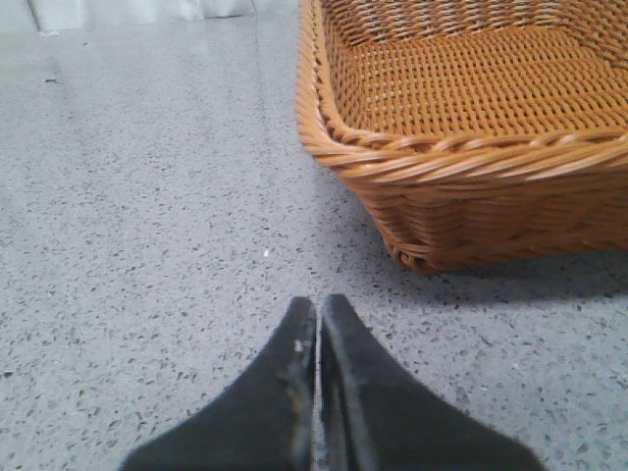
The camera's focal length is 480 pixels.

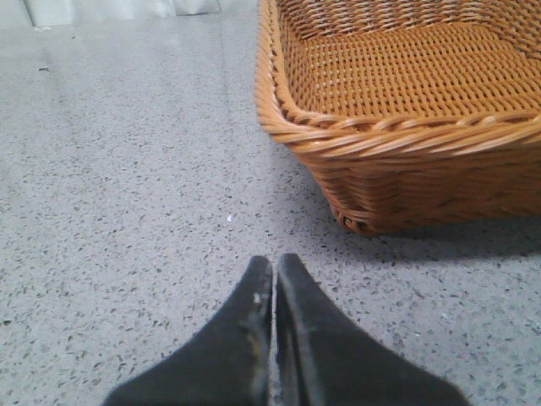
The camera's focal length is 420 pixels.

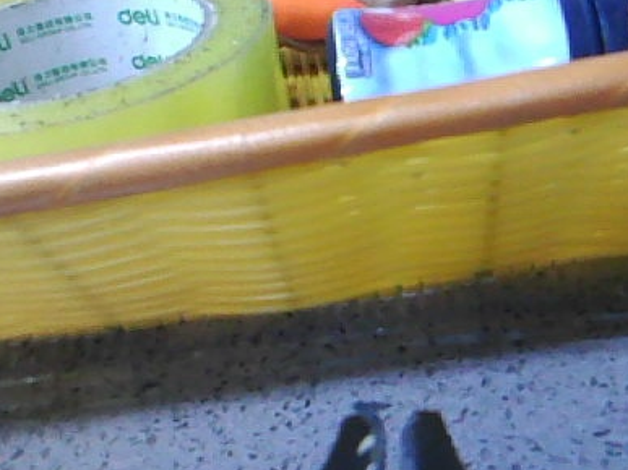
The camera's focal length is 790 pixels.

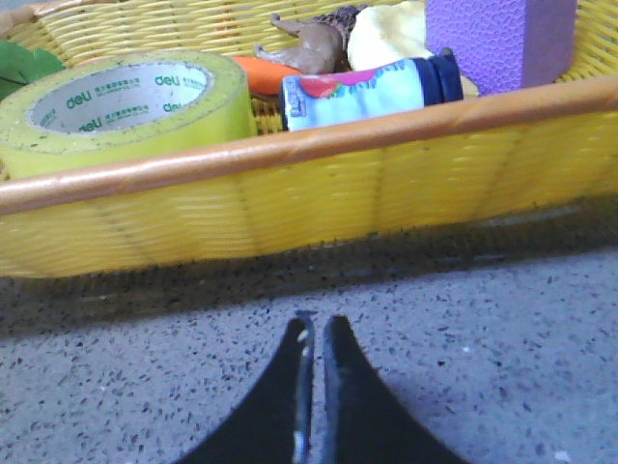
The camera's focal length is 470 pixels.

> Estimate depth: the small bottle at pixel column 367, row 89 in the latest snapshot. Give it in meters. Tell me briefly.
Maybe 0.207 metres.
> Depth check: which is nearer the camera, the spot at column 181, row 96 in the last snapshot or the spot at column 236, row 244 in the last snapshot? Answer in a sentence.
The spot at column 236, row 244 in the last snapshot is the nearer one.
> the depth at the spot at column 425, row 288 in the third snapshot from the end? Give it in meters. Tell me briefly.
Roughly 0.166 metres.
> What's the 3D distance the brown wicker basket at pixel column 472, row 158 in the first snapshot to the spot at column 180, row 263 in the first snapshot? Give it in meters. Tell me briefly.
Somewhere around 0.135 metres.
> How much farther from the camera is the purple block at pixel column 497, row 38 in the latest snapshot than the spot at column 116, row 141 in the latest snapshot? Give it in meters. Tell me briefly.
by 0.073 metres
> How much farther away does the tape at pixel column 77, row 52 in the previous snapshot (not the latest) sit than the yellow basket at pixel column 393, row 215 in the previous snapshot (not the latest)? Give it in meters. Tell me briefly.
Just about 0.113 metres.
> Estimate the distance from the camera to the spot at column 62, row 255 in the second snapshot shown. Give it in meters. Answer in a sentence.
Its depth is about 0.201 metres.
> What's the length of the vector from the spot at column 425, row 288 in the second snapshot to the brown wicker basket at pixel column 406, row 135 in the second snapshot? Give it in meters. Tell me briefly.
Just about 0.068 metres.
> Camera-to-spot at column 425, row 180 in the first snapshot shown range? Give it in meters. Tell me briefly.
Depth: 0.134 metres.
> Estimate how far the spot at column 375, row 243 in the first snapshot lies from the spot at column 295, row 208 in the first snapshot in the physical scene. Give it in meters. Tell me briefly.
About 0.048 metres, straight-line.
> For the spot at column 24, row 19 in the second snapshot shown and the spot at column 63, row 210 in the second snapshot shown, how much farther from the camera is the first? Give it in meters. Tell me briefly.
Around 0.387 metres, I think.
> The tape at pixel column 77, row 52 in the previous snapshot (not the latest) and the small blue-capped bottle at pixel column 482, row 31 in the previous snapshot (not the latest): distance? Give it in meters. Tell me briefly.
Just about 0.132 metres.
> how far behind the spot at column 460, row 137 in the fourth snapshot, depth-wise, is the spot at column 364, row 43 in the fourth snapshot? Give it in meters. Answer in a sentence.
Depth difference is 0.145 metres.
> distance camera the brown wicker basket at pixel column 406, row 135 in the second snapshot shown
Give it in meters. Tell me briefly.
Estimated at 0.133 metres.
